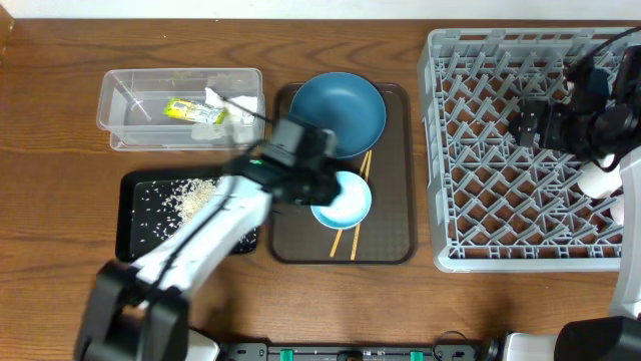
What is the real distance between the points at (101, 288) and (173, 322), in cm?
7.8
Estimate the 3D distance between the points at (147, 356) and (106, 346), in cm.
4.9
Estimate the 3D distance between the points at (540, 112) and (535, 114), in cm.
0.8
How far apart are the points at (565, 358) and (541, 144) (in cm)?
28.7
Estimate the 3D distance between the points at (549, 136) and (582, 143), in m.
0.04
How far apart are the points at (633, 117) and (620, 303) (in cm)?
18.9
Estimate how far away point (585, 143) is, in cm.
59.1
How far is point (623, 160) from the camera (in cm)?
48.4
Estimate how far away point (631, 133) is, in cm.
47.6
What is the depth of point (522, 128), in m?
0.65
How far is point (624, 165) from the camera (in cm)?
47.9
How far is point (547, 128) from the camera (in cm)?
62.4
